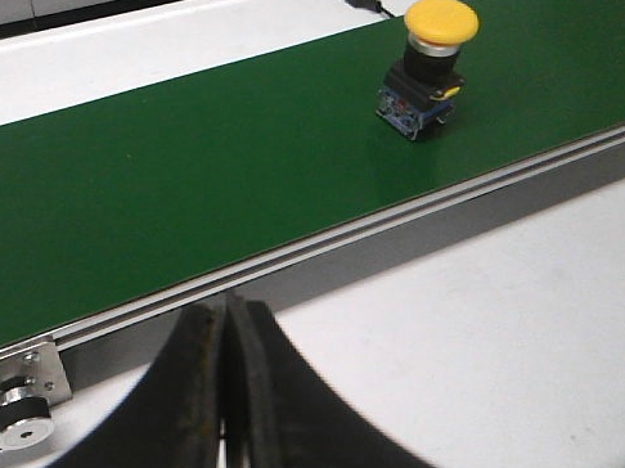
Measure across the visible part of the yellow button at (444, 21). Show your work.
True size ≈ 3.5 cm
Edge pixels: (405, 21), (477, 21)
Apparent size = 477 - 405 = 72 px
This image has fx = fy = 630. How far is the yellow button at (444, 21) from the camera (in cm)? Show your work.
Depth = focal length · true size / apparent size = 630 · 3.5 / 72 = 30.6 cm
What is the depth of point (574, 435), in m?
0.336
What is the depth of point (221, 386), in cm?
10.3
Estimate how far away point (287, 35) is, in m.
0.556
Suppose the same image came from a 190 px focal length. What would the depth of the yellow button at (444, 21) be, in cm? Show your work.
Depth = focal length · true size / apparent size = 190 · 3.5 / 72 = 9.2 cm
